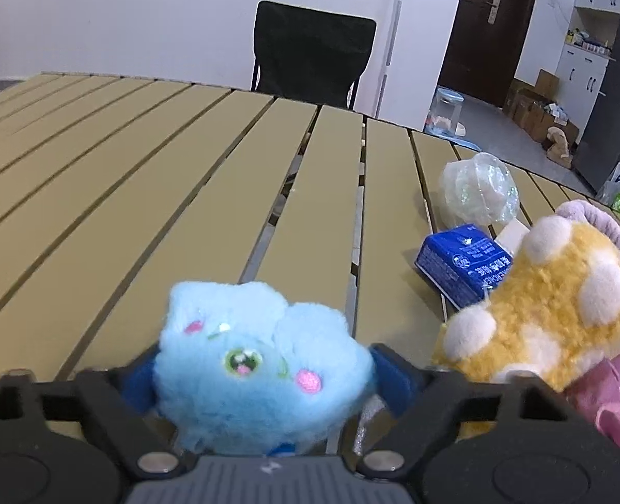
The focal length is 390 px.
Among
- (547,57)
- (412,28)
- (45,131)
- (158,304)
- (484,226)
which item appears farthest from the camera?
(547,57)

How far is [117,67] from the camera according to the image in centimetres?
160.3

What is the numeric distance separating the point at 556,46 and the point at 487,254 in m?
4.25

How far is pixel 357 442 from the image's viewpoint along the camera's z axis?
0.469 feet

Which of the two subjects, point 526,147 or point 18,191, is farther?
point 526,147

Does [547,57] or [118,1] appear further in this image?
[547,57]

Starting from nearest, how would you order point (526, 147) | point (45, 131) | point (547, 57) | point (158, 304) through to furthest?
point (158, 304) < point (45, 131) < point (526, 147) < point (547, 57)

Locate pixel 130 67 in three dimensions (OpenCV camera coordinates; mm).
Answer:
(-863, -918, 1602)

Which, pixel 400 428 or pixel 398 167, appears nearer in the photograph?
pixel 400 428

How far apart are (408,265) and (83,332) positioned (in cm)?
19.6

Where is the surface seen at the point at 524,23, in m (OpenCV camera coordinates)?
(2.209, -2.258, 2.924)

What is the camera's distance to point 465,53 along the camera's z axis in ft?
10.69

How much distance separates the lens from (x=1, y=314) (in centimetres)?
14.9

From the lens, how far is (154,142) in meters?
0.32

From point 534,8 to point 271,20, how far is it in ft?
11.37

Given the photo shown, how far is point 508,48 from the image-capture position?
3124 millimetres

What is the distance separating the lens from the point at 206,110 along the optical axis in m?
0.41

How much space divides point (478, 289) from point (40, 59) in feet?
7.85

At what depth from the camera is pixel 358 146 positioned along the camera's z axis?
392 mm

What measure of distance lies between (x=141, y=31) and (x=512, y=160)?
229.1 cm

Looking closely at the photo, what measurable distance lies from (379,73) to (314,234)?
1.47 m

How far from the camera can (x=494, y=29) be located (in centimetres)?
304.4

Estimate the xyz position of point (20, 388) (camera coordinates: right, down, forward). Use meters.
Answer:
(-0.072, 0.034, 0.072)
